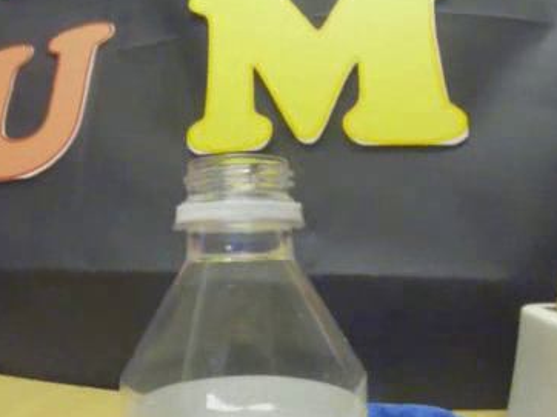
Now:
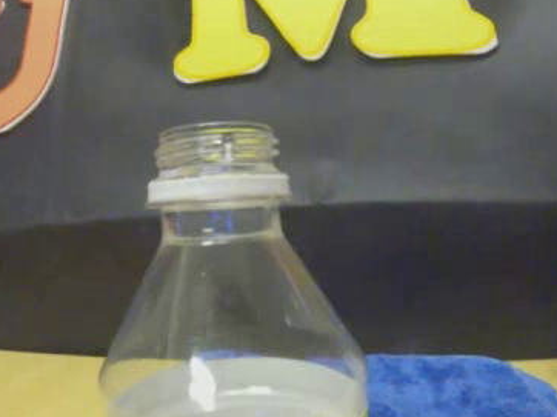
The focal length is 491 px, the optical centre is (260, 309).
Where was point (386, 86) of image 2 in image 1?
[369, 171]
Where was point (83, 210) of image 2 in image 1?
[97, 259]
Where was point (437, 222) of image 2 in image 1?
[402, 291]
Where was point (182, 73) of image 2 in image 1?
[194, 144]
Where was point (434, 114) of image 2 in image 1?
[407, 199]
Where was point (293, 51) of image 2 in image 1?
[292, 133]
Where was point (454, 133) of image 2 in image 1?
[423, 215]
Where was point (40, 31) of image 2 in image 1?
[66, 84]
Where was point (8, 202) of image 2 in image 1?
[27, 243]
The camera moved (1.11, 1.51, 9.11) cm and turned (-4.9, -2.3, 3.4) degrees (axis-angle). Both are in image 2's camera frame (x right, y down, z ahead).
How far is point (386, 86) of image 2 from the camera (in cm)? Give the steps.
Match in image 1: (369, 171)
Lens distortion: too large to triangulate
Estimated depth ≈ 43.2 cm
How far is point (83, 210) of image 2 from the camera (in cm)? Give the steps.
Match in image 1: (97, 259)
Lens distortion: too large to triangulate
Estimated depth ≈ 57.4 cm
